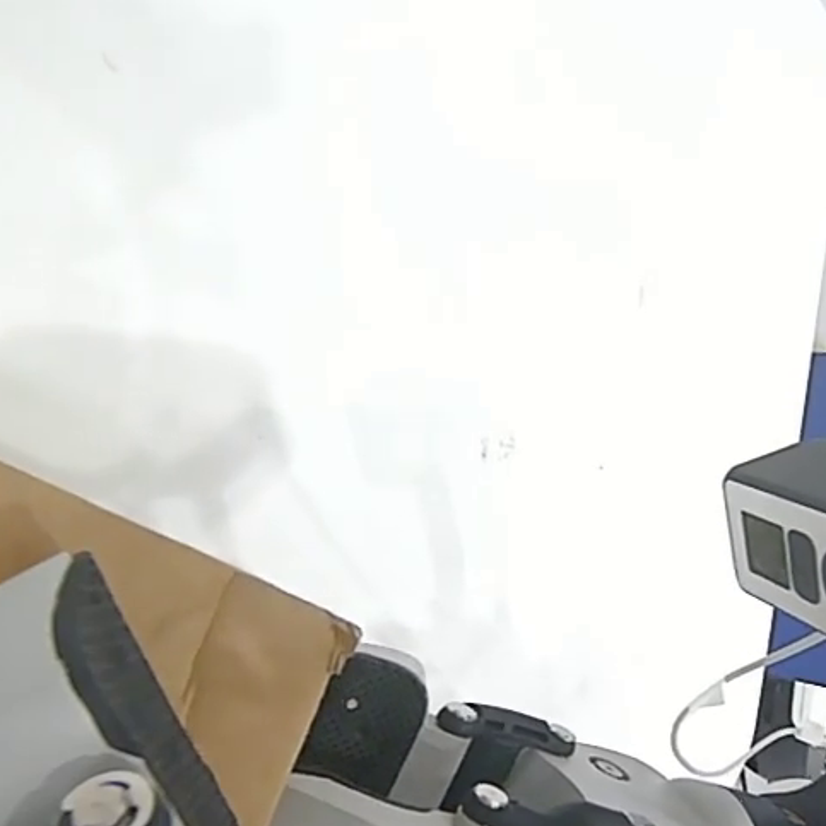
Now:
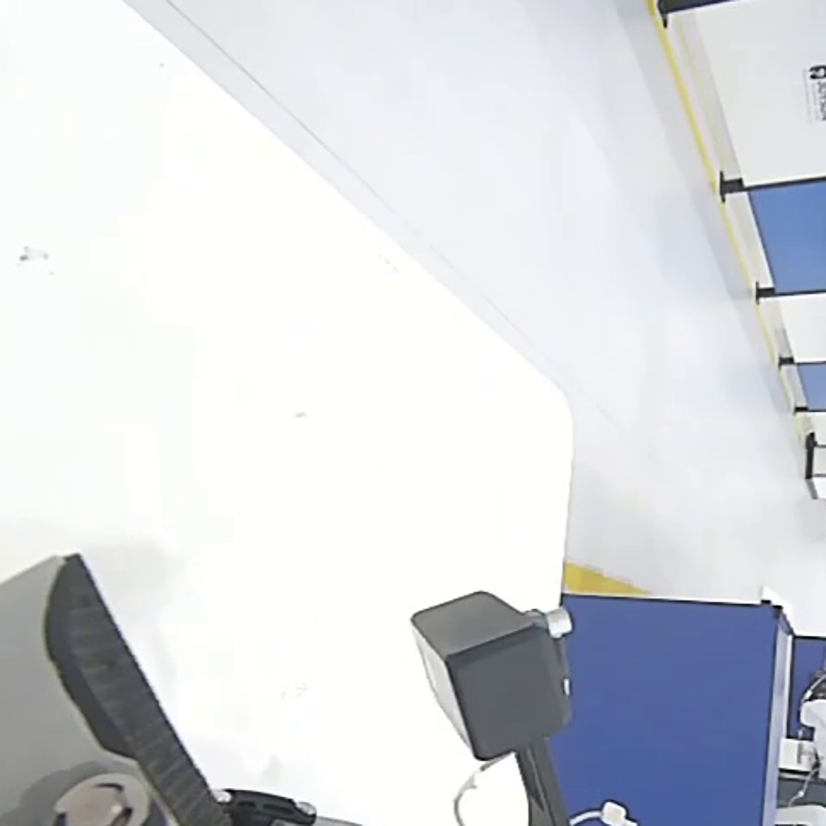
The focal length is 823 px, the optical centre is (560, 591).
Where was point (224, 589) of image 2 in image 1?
[409, 285]
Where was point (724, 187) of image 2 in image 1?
out of view
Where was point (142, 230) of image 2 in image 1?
out of view
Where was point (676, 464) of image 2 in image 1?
out of view
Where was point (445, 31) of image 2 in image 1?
out of view
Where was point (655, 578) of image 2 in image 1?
out of view
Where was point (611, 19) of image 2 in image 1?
out of view
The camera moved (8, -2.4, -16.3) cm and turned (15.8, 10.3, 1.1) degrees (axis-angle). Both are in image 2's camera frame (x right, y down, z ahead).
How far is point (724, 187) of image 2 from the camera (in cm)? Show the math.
Same point in image 1: out of view, so can't triangulate
Estimated depth ≈ 434.9 cm
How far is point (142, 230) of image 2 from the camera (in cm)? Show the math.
Same point in image 1: out of view, so can't triangulate
Estimated depth ≈ 38.5 cm
